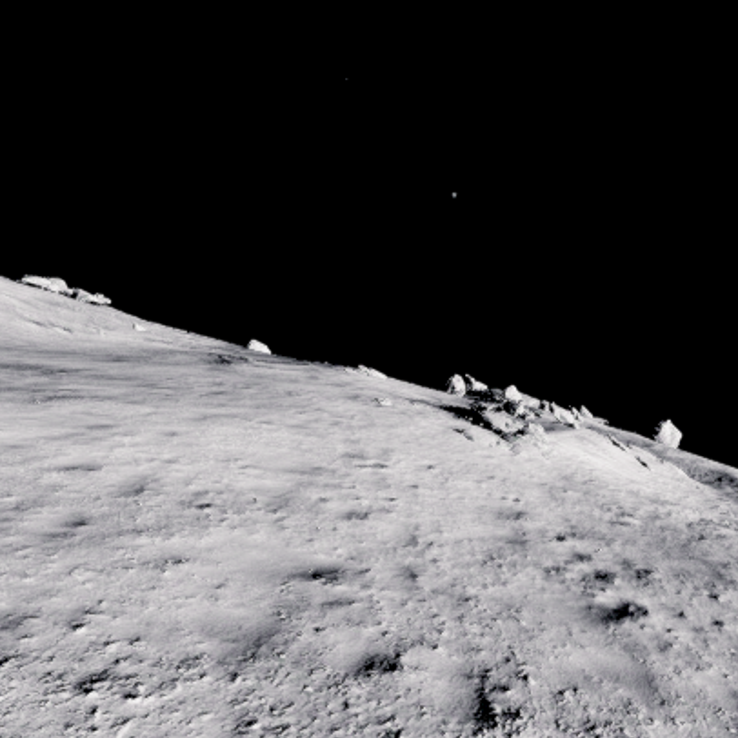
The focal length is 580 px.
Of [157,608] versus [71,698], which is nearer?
[71,698]

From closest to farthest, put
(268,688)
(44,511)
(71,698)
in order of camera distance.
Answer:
(71,698) < (268,688) < (44,511)

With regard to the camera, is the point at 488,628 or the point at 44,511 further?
the point at 44,511

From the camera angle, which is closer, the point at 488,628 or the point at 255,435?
the point at 488,628

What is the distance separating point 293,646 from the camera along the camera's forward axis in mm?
5860

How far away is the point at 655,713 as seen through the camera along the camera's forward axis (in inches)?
224

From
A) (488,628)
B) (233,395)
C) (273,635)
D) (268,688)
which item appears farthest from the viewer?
(233,395)

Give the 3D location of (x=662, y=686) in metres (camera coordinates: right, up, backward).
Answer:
(3.20, -3.40, -6.23)

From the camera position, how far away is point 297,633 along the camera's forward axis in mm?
6099

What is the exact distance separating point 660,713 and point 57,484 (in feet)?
25.9

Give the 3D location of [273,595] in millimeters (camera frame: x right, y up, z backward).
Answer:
(-960, -2425, -6792)

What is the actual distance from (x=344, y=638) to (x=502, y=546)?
4.64m

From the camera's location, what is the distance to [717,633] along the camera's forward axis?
795 centimetres

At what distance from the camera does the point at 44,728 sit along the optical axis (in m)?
4.40

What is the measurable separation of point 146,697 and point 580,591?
6.12m

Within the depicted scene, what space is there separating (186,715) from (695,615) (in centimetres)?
733

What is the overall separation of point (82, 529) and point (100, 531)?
0.19 m

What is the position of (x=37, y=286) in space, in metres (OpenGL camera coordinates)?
(-14.57, 3.86, -28.21)

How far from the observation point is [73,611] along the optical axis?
5795 mm

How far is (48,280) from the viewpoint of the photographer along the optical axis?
28.6 metres

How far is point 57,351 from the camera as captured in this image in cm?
1810

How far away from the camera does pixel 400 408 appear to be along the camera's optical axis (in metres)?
18.3

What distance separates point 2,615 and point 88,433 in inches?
226
